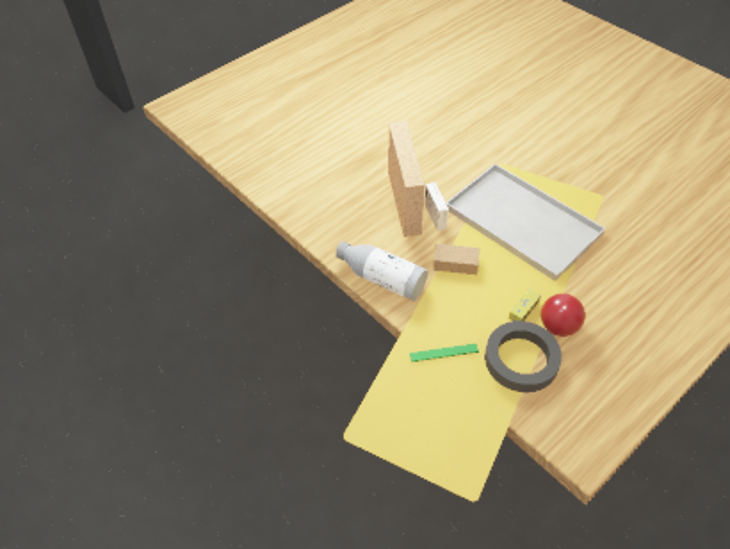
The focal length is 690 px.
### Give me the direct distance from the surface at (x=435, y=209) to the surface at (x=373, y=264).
Approx. 17 cm

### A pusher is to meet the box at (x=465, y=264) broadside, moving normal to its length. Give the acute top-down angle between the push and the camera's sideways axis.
Approx. 80°

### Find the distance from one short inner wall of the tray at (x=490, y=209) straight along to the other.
Approx. 23 cm

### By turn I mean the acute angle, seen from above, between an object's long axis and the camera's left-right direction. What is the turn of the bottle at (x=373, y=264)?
Approx. 31°

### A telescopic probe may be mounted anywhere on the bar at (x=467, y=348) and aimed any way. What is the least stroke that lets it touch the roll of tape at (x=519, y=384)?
Approx. 1 cm

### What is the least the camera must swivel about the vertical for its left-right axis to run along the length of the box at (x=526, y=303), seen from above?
Approx. 50°

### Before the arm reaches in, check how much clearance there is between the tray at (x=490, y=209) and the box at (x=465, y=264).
Approx. 5 cm

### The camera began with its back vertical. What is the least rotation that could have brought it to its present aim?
Approx. 52°

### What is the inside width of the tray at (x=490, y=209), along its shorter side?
Approx. 14 cm

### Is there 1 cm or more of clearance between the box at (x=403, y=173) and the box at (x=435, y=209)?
Yes

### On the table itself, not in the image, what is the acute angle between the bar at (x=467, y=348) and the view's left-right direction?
Approx. 9°

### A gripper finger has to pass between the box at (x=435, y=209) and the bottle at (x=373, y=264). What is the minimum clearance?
Approx. 11 cm

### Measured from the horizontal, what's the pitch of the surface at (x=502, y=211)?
Approx. 0°

